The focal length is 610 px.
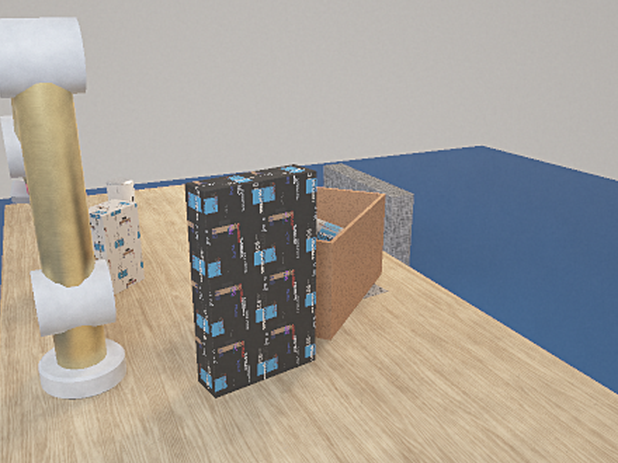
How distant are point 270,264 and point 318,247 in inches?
5.44

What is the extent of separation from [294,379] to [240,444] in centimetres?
15.9

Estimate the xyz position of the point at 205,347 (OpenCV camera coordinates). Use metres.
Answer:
(-0.143, 0.160, 0.823)

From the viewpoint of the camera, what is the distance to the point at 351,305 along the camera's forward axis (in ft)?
3.538

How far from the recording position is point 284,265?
84.2 centimetres

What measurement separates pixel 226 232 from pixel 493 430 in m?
0.422

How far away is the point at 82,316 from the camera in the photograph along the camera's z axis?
0.801 m

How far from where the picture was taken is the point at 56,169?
74.6cm

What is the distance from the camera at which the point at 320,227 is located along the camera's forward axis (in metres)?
1.102

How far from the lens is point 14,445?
729 millimetres

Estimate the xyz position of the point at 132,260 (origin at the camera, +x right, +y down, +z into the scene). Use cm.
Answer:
(-35.1, 5.7, 117.6)

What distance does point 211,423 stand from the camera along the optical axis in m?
0.781

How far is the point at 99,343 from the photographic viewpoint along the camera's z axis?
0.844m

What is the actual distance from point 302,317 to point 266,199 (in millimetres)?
200

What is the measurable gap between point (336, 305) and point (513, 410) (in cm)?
30.8

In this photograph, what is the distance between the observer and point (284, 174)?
2.664 feet

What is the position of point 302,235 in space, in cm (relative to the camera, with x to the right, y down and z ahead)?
(-1.0, 0.5, 84.7)
